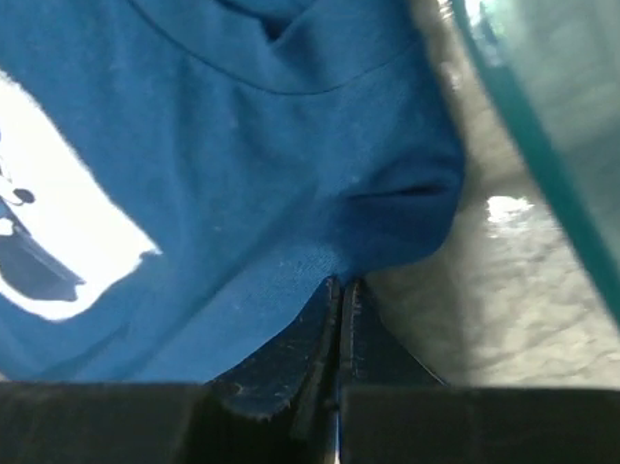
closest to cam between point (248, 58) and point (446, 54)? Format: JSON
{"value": "point (446, 54)"}
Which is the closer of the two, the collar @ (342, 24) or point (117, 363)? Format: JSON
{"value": "collar @ (342, 24)"}
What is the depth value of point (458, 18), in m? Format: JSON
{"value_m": 0.131}
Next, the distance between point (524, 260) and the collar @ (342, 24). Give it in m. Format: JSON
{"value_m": 0.086}
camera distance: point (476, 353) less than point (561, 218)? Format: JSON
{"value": false}
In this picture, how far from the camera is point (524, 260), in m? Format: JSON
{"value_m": 0.155}
